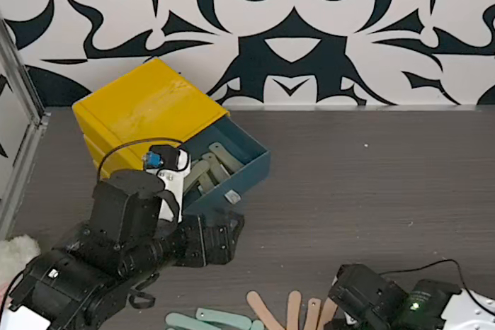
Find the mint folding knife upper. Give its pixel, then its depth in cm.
(175, 320), 90.7 cm
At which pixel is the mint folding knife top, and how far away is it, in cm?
(241, 323), 90.8 cm
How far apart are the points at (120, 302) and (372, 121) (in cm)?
86.7
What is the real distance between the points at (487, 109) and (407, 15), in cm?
33.5
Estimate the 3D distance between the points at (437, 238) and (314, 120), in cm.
40.8
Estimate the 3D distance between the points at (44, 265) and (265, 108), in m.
0.832
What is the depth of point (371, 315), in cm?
64.9
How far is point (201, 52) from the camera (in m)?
1.153
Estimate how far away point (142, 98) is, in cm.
94.1
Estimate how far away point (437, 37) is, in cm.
114.0
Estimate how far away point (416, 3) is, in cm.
107.2
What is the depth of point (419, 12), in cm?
108.7
